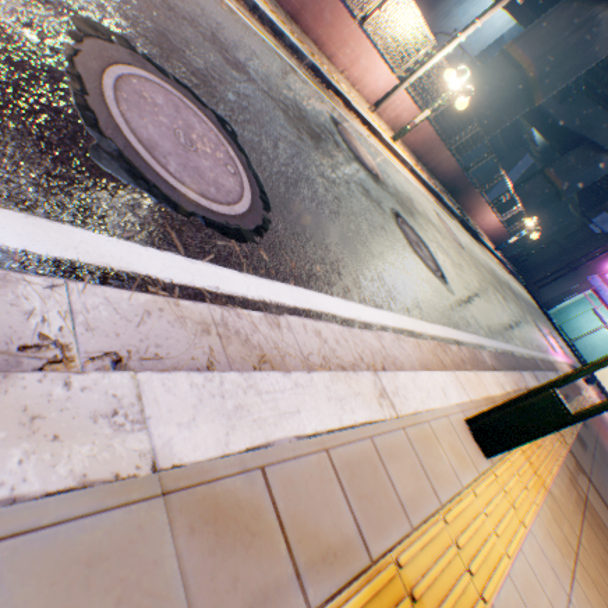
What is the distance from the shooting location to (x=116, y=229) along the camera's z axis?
155cm

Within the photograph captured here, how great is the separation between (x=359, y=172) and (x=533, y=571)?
5065mm

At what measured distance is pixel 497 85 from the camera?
17.2 metres

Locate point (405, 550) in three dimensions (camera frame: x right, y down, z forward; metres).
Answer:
(0.31, 0.77, 1.55)

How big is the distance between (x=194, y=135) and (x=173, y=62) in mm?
836

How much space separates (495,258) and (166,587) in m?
24.9

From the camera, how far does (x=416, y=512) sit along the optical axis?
178 cm

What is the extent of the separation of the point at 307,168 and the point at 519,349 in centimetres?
685

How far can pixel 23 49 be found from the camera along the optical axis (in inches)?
64.5

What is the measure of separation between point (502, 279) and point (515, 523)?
684 inches

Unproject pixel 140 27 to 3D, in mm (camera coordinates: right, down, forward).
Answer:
(-1114, -1880, 2758)

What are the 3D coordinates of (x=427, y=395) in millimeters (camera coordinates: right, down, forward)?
(668, 486, 2606)

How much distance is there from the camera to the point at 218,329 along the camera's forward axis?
171cm

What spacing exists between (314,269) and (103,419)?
82.1 inches

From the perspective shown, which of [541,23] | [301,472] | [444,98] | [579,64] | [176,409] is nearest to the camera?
[176,409]

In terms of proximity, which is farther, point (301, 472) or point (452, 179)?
point (452, 179)

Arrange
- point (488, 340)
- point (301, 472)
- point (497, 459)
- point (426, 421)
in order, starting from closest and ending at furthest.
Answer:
point (301, 472)
point (426, 421)
point (497, 459)
point (488, 340)

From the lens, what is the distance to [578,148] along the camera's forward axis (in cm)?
2772

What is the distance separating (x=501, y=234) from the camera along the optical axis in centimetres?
2682

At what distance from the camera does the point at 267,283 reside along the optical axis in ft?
7.42

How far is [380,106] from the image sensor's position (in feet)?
38.3

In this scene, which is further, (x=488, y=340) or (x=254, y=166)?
(x=488, y=340)

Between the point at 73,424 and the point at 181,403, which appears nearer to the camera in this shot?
the point at 73,424
